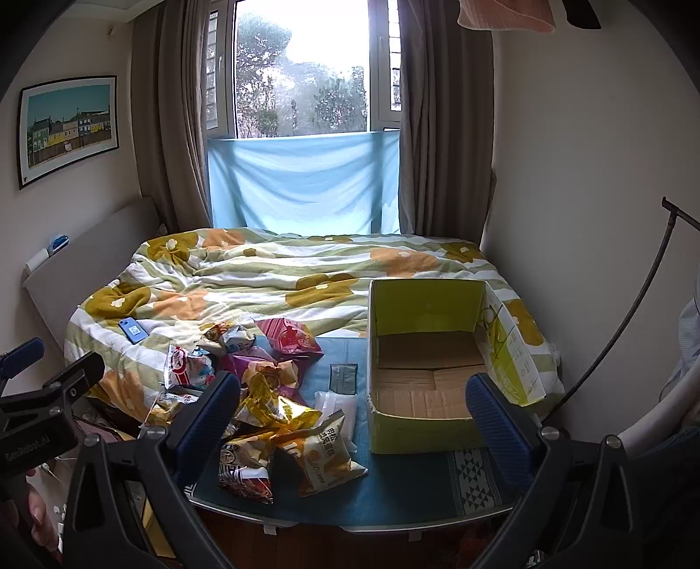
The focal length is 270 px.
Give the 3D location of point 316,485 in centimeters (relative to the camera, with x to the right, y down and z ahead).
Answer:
(-4.6, 25.0, 29.6)

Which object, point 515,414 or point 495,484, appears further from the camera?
point 495,484

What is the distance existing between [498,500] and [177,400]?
52.9 centimetres

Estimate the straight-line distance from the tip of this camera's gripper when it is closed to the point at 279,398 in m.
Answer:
0.295

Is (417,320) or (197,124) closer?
(417,320)

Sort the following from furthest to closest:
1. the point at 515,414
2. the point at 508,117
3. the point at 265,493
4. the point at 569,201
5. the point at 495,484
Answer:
1. the point at 508,117
2. the point at 569,201
3. the point at 495,484
4. the point at 265,493
5. the point at 515,414

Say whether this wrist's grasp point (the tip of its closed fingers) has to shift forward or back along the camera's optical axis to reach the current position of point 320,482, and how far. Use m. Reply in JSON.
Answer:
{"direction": "forward", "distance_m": 0.167}

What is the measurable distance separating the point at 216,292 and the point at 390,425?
99.4 centimetres

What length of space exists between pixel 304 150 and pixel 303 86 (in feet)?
1.399

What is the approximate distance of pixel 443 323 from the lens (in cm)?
56.6

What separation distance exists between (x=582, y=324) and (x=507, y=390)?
608mm

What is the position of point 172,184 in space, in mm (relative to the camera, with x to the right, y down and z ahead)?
(-1086, -695, 1257)

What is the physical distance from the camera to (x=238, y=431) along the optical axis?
0.352m

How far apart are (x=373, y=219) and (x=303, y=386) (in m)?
1.421

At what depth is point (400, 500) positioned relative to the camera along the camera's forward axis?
29.2 centimetres

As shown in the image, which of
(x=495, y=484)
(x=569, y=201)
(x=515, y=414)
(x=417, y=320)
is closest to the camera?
(x=515, y=414)

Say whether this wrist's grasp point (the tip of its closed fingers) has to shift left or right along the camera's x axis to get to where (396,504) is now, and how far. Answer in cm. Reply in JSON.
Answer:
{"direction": "right", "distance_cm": 6.0}

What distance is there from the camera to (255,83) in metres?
1.162

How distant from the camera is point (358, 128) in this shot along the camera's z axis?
1.384 m

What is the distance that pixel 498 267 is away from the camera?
1317 mm

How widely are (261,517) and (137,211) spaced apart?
1696 millimetres

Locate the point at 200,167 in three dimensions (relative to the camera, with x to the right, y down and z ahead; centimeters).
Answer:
(-90.4, -78.3, 128.7)

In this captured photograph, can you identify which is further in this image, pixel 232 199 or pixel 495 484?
pixel 232 199

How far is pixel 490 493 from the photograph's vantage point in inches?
10.97

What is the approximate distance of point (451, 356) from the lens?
51.4 centimetres

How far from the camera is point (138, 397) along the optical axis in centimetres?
63.1

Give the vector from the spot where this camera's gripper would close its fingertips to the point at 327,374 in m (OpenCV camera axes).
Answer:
(-0.046, 0.108, 0.367)
